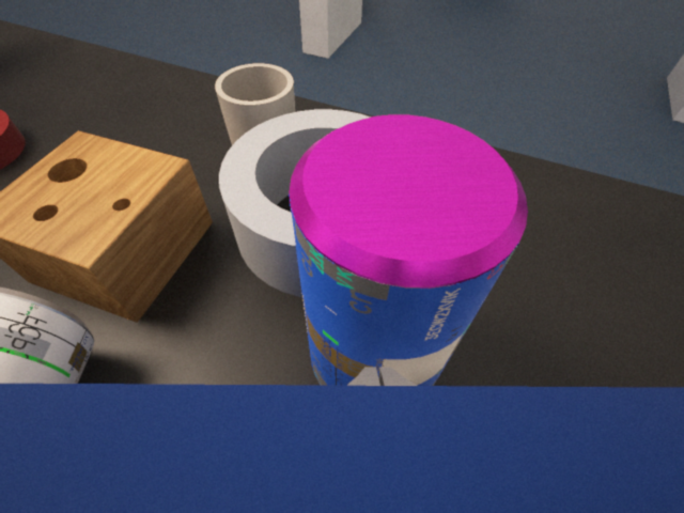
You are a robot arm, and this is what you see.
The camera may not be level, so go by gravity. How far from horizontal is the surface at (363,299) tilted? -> 90°.
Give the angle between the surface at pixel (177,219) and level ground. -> 90°.
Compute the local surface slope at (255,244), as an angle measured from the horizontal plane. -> 90°.
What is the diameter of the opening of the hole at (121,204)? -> 9 millimeters.
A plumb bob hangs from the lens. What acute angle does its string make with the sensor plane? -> 53°.
